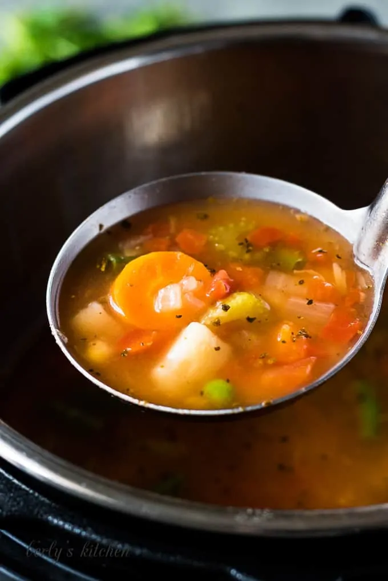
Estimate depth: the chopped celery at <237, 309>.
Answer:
28.9 cm
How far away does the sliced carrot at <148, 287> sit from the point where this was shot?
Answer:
29.6 cm
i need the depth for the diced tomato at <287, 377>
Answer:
28.1 cm
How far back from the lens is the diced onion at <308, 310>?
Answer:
29.4 cm
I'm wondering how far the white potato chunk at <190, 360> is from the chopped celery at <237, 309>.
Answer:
2.0 cm
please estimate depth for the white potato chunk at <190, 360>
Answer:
28.1 cm
